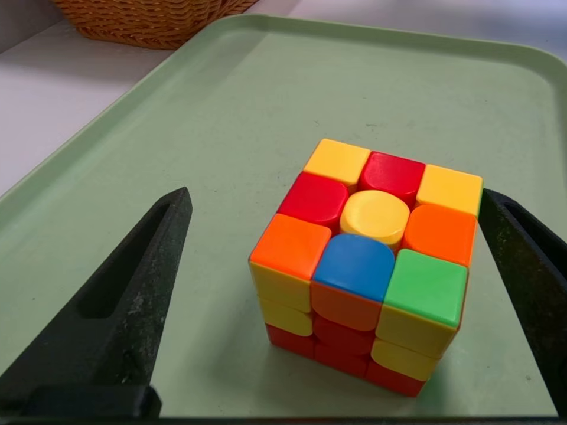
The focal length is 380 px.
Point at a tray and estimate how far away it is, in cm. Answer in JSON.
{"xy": [275, 83], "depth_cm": 26.4}
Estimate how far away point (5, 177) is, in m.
0.21
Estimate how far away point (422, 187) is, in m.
0.12
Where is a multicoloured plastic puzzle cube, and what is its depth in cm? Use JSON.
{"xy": [364, 248], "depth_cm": 10.2}
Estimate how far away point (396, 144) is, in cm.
21.7
